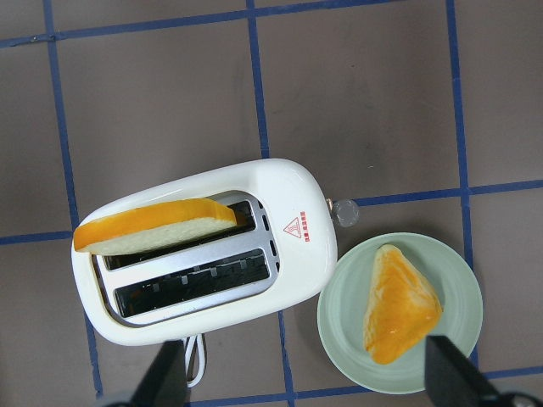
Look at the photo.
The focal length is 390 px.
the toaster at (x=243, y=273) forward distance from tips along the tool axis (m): 0.18
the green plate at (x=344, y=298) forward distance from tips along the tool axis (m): 0.33
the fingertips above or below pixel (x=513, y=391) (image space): above
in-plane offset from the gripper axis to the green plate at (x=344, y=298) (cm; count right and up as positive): 8, -9
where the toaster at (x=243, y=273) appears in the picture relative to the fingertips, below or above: above
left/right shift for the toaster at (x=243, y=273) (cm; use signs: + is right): -4
